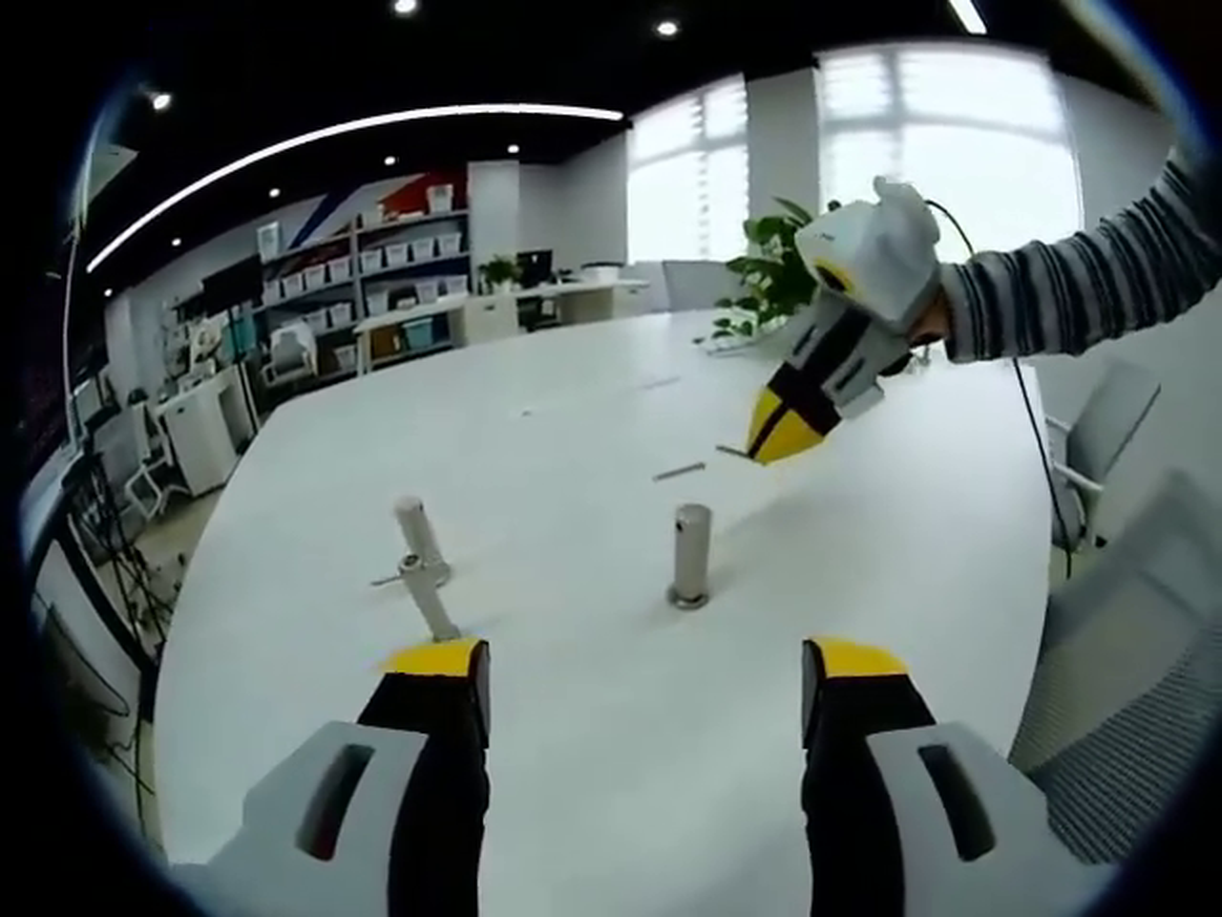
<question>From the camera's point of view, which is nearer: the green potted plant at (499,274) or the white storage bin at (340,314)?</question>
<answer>I'd say the green potted plant.</answer>
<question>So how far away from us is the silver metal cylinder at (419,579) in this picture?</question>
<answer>It's roughly 18.2 cm from the lens.</answer>
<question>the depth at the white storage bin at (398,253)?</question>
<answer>Around 373.6 cm.</answer>
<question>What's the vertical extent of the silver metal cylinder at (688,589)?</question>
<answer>I'd say 6.4 cm.</answer>
